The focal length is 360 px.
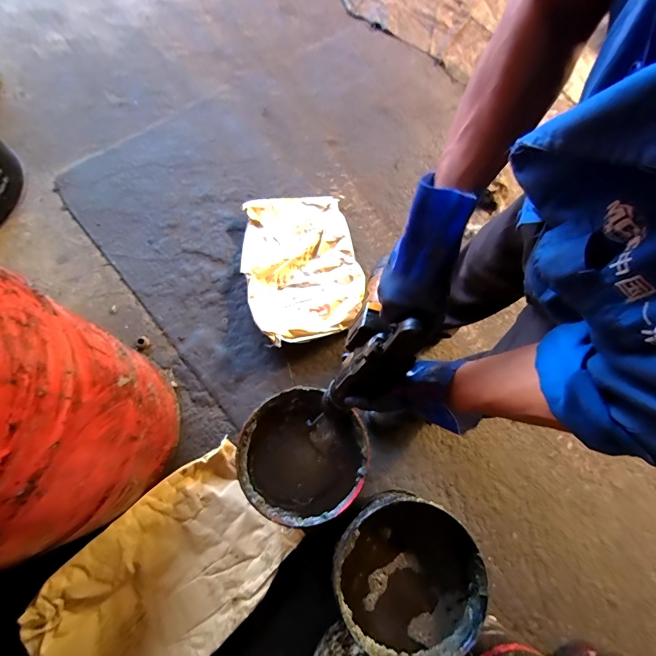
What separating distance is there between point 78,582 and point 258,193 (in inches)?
56.62

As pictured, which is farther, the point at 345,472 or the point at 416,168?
the point at 416,168

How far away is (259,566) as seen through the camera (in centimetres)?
103.0

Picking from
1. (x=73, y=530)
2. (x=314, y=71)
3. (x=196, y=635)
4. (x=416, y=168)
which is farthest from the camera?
(x=314, y=71)

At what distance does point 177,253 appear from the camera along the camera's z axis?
1.42m

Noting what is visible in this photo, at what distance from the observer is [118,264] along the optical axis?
1.39 meters

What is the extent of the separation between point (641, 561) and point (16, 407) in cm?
184.1

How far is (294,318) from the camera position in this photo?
4.154ft

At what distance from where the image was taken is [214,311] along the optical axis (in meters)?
1.33

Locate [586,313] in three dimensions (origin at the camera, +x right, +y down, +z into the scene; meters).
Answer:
(0.187, -0.011, 0.257)

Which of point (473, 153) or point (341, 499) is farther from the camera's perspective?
point (341, 499)

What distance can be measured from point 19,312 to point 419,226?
586 mm

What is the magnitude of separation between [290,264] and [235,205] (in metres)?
0.38

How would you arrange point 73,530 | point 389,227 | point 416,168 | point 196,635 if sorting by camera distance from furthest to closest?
point 416,168
point 389,227
point 196,635
point 73,530

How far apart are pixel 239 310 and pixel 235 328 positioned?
0.228 feet

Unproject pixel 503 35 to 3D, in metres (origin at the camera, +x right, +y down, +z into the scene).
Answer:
(0.169, -0.282, 0.344)

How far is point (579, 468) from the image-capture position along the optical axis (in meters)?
1.25

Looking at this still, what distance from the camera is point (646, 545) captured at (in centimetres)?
128.1

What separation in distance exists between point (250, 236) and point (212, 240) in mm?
162

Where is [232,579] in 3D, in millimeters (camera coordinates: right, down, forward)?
(-275, 727, 1027)

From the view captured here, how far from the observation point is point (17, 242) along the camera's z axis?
143.0cm

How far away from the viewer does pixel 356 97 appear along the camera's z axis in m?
1.87

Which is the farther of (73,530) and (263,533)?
(263,533)
